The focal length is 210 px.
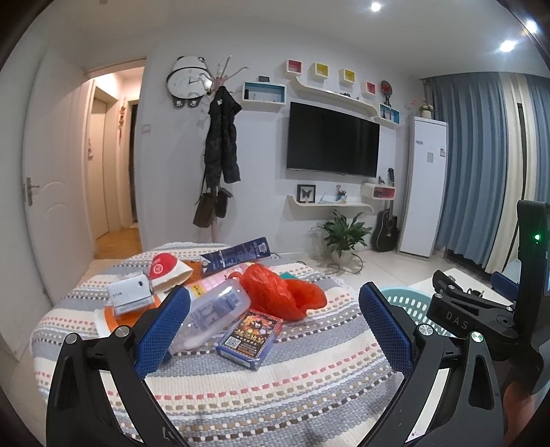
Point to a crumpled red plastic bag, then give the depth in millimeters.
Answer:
(281, 292), 297 millimeters

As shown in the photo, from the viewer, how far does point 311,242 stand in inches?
86.65

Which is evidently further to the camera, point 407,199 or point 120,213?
point 120,213

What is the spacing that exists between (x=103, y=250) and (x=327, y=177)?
109.53 inches

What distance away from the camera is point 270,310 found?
29.7 cm

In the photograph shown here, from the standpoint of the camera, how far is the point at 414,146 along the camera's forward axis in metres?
1.991

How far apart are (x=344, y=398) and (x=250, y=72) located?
82.95 inches

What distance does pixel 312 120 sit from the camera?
5.775 ft

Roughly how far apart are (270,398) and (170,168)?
1.811 metres

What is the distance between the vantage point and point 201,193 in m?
1.518

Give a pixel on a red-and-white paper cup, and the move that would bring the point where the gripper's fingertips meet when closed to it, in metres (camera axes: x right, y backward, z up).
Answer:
(168,271), offset (-0.200, -0.225, -0.048)

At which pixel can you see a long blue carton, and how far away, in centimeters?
[237, 254], 38.9 centimeters

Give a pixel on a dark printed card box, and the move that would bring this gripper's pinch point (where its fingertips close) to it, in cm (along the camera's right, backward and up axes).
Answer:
[253, 339], offset (-2.9, -11.8, -11.1)

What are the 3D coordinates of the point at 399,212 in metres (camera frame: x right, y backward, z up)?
(1.675, -2.505, 0.200)

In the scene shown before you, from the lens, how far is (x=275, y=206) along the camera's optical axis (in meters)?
1.966

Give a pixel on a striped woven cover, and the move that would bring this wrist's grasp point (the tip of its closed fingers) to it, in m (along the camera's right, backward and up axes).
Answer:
(241, 384), offset (-0.039, -0.064, -0.148)

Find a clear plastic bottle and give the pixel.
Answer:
(212, 313)

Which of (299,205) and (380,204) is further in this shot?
(380,204)

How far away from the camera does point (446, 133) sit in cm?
170.1

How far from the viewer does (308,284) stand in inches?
11.79

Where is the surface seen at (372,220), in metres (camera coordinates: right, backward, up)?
(1.176, -2.392, 0.080)

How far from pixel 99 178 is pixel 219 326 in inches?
133.16

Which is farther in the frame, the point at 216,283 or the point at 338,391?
the point at 216,283
